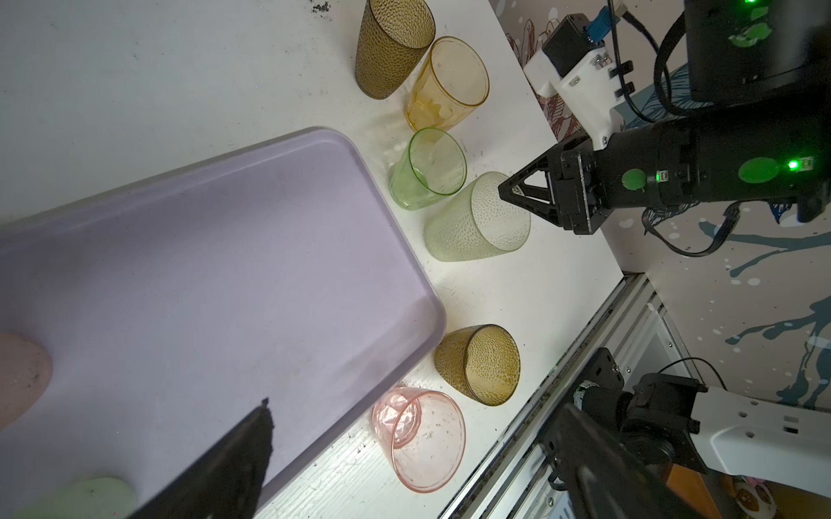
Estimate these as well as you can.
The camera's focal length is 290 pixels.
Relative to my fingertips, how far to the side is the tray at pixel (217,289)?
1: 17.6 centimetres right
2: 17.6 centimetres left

2

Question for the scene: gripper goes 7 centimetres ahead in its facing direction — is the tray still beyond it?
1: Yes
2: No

1

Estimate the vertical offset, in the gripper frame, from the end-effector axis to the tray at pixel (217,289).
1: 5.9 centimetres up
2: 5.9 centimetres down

2

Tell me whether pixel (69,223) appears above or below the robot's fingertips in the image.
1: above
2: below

1

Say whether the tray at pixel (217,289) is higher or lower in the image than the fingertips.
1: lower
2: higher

2

